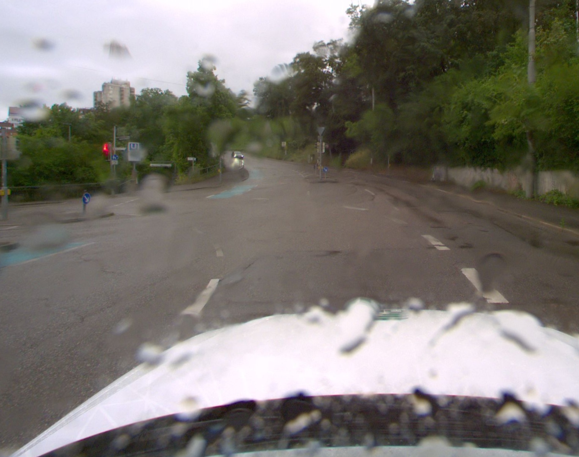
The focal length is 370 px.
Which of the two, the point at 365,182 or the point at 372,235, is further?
the point at 365,182

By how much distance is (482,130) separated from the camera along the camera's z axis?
17.7 m

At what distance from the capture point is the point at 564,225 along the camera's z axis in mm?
7749

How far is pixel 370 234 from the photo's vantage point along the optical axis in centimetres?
839

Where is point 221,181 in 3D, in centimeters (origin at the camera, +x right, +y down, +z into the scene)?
(-512, -383, 3114)

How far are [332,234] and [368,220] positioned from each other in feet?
7.17

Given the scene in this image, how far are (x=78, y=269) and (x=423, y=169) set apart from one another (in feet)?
90.5

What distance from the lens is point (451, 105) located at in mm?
18694

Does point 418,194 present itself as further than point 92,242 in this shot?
Yes

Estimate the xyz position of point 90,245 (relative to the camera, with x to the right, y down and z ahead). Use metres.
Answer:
(-4.27, 0.27, 9.60)

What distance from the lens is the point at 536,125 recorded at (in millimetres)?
11827

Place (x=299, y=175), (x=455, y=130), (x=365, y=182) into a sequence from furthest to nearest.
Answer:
(x=299, y=175), (x=365, y=182), (x=455, y=130)

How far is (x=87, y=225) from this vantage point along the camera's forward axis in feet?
43.3

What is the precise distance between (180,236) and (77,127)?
76.7 m

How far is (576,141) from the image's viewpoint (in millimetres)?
10268

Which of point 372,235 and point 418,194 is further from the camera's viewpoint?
point 418,194

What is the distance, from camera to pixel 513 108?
44.0 ft

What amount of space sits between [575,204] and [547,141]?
2.61 m

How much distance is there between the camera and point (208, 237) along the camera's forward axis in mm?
9441

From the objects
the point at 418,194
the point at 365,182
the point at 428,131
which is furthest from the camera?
the point at 365,182

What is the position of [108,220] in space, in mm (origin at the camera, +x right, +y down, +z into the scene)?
(-5876, -396, 14280)

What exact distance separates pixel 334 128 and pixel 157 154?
1637 inches

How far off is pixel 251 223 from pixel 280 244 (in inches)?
128
